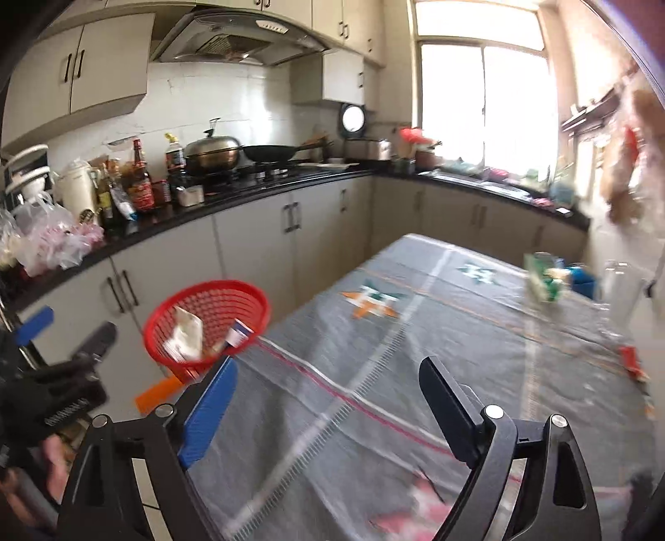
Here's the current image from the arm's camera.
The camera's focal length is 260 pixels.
the table at column 436, row 332 camera range: 0.334 metres
point-to-point distance the green packet at column 542, row 277–the table at column 436, row 332: 0.333 metres
camera range to the green packet at column 542, row 277: 0.409 metres
camera range to the surface at column 415, row 227: 1.548 metres
viewer distance to the surface at column 146, row 338: 0.301 metres
range the surface at column 146, row 338 to the surface at column 415, row 227: 1.569 metres
est. distance the surface at column 259, row 75 to the surface at column 280, row 286: 1.350 metres
distance from the surface at column 461, row 93 to the surface at column 296, row 502: 2.340 metres
